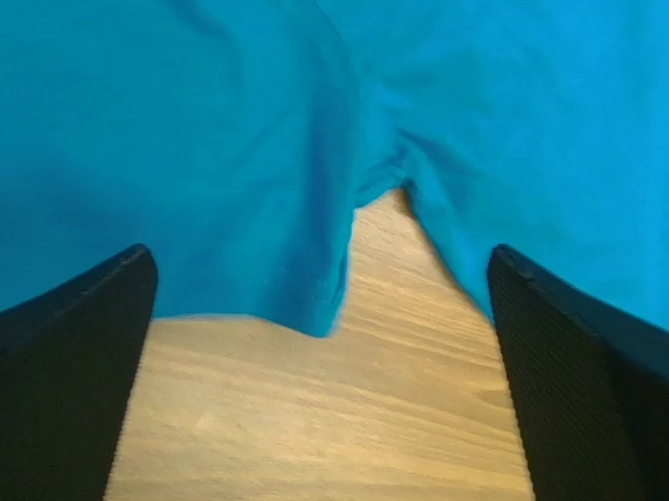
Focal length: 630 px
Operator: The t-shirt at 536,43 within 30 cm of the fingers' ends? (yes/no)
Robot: Yes.
